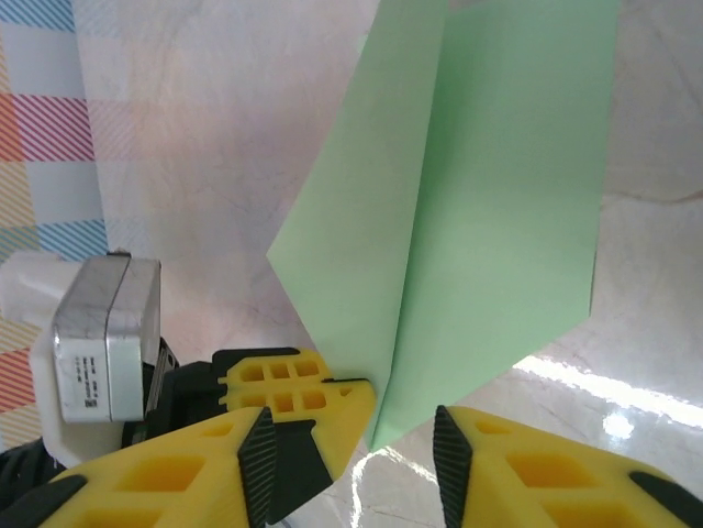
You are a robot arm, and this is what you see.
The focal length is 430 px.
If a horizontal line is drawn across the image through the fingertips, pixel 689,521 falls below it.
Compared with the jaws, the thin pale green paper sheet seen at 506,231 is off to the right.
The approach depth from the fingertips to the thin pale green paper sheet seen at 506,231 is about 69mm.
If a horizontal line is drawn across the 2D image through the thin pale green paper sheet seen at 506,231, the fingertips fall below it.
